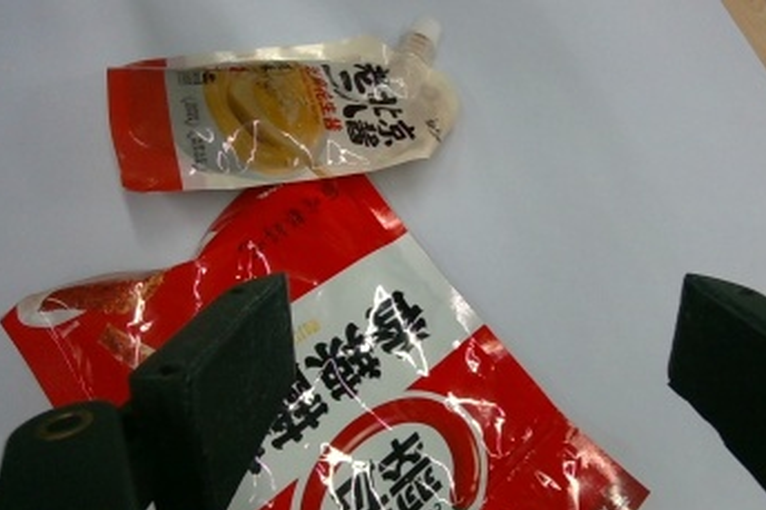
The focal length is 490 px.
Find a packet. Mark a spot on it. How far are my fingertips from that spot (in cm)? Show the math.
Where the fingertips would meet: pixel (478, 295), depth ~ 11.2 cm
Packet: pixel (266, 116), depth ~ 21.2 cm
Ahead = object depth - fingertip depth = 21.2 - 11.2 = 10.0 cm
Right of the fingertips ~ -8.5 cm
Down from the fingertips ~ -7.2 cm
Total distance = sqrt(ahead**2 + right**2 + down**2) = sqrt(10.0**2 + (-8.5)**2 + (-7.2)**2) = 15.0 cm
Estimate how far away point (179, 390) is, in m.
0.062
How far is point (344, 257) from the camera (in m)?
0.211
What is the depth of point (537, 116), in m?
0.285
